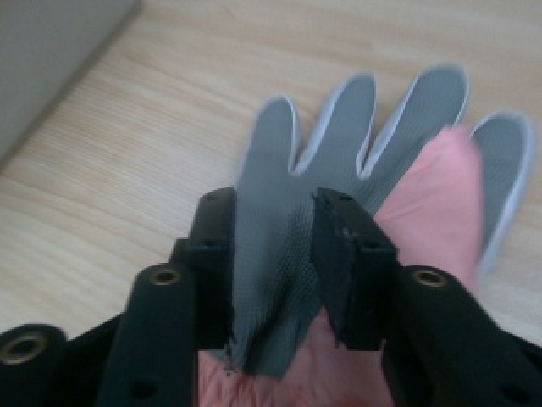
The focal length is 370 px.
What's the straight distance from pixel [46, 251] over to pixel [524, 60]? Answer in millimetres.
Roughly 269 mm
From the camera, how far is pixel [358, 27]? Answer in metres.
Roughly 0.231 m
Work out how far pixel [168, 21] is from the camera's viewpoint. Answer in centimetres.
Roughly 24.4 cm
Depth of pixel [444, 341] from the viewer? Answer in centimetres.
Roughly 5.6 cm
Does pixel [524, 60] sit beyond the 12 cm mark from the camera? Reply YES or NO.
YES
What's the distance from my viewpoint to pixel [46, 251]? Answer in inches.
Roughly 6.6 in
